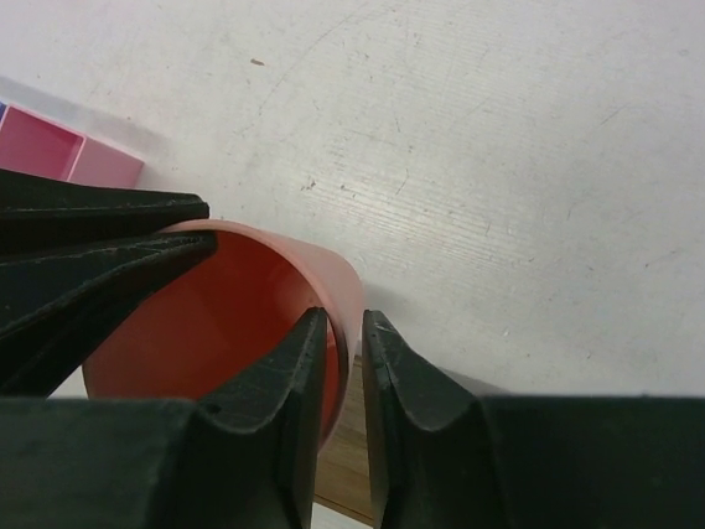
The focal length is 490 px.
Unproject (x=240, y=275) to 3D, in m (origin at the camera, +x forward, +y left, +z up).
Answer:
(0.207, 0.047, -0.005)

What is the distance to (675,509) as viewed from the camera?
29mm

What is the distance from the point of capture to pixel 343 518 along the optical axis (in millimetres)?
347

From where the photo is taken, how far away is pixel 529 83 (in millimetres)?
337

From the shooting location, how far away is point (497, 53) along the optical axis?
344 mm

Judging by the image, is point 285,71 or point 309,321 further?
point 285,71

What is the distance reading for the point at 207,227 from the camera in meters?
0.144

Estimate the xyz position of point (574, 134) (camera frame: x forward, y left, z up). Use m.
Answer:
(0.328, -0.151, 0.088)

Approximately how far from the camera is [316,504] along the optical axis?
1.154 feet

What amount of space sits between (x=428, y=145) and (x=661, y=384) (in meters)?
0.219

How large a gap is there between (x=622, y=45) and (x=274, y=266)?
0.285 m

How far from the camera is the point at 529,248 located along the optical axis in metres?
0.330

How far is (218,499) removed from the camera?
0.046 meters

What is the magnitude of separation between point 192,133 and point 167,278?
28.2cm

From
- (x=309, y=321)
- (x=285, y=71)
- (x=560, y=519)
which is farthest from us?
(x=285, y=71)

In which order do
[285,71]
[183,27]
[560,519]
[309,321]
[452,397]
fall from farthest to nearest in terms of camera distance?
1. [183,27]
2. [285,71]
3. [309,321]
4. [452,397]
5. [560,519]

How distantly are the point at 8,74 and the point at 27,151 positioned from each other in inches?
5.16

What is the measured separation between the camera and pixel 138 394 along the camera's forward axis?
17.1 cm

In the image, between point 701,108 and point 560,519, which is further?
point 701,108

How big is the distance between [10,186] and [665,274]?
1.126 feet

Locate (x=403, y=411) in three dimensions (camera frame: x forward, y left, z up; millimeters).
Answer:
(72, -7, -22)

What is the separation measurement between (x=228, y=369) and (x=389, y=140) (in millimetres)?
219

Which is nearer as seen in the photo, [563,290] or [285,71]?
[563,290]
